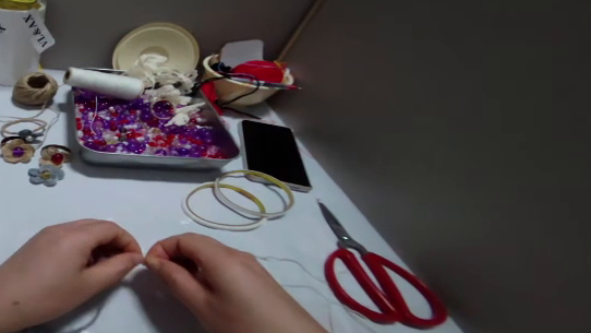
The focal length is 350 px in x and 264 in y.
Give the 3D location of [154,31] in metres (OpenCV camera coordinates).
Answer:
(-0.181, -0.292, 0.552)

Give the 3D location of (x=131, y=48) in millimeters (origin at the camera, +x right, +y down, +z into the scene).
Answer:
(-214, -256, 537)

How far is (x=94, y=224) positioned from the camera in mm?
238

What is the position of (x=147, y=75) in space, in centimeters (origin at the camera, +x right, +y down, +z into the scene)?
(-18.0, -18.2, 51.5)

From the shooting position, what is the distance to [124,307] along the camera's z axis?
274 millimetres

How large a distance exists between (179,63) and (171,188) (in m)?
0.317

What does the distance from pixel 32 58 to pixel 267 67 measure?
36.2 cm

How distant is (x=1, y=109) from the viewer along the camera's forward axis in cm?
37.9

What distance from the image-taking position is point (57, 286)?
0.625 feet

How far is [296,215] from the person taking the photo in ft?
1.565

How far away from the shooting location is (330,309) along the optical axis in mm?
390

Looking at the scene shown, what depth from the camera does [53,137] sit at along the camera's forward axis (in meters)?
0.384

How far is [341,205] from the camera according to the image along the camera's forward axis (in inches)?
21.03

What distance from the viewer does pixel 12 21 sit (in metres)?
0.366

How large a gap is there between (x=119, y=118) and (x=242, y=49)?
0.949 ft
